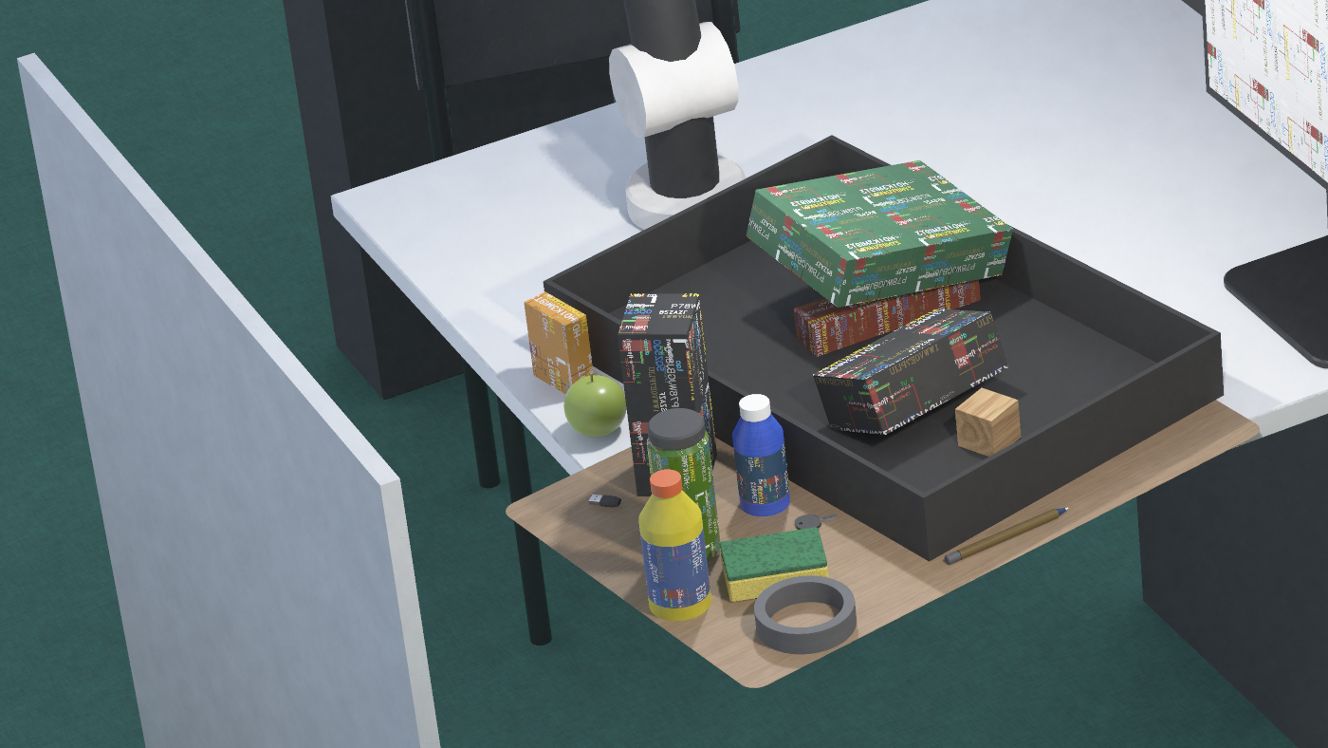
How much distance lies between the bottle at (x=673, y=551) and the spot at pixel (x=124, y=529), point to point? In feet, please. Round it. Digits only. Answer: 3
Depth reading at the cube at (x=987, y=422)? In feet, please. Round it. Digits only. Answer: 18
Judging by depth only, is the spot at pixel (x=124, y=529) nearer to the viewer than the bottle at (x=673, y=551)? Reply YES or NO. Answer: NO
What's the camera's distance to the key at (x=812, y=521)? In feet, please. Round it. Digits only. Answer: 18
Measure the straight-line distance from the spot at pixel (x=586, y=100) to the cube at (x=987, y=422). In feet, please. Round it. Digits only. Answer: 7
What's the straight distance from the spot at pixel (x=1286, y=111) over to the key at (x=812, y=521)? In feet, please. Round it. Digits only. Answer: 2
The plug at (x=604, y=500) is how far from the camera? In feet, please. Round it. Digits only. Answer: 18
